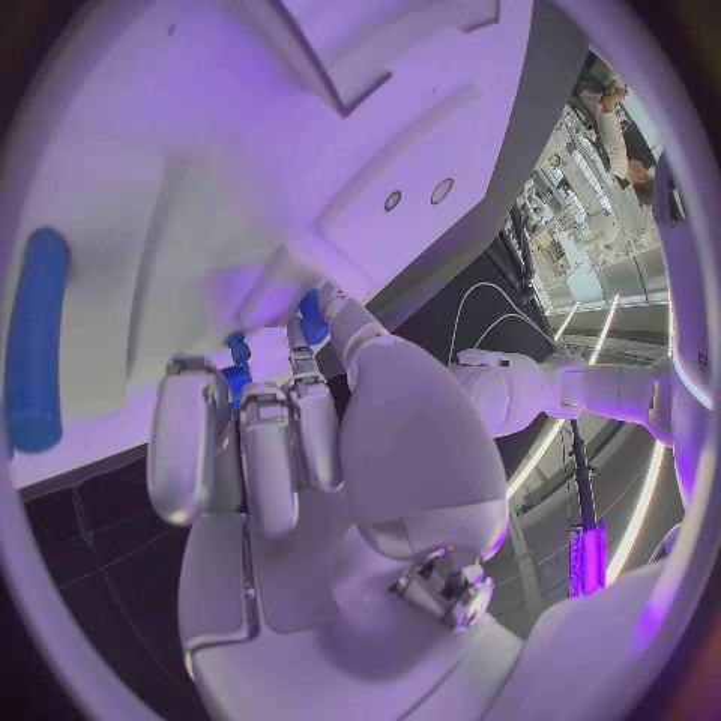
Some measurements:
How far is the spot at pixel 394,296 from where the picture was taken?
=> 312mm
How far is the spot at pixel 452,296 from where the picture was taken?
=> 610mm
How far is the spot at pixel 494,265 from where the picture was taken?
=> 565mm
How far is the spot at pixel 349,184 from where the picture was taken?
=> 83mm
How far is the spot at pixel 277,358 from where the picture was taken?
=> 212mm
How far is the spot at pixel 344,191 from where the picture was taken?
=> 85mm
